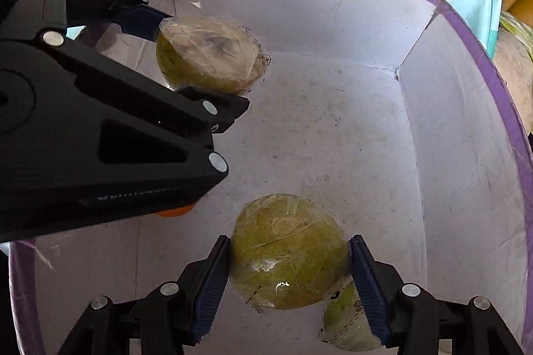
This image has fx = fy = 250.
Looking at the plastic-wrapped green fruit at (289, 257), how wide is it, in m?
around 0.051 metres
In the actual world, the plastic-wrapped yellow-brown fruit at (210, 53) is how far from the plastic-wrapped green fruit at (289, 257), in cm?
around 10.0 centimetres
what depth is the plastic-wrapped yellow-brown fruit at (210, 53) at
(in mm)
around 106 millimetres
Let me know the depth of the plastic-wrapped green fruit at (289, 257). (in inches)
around 3.8 inches
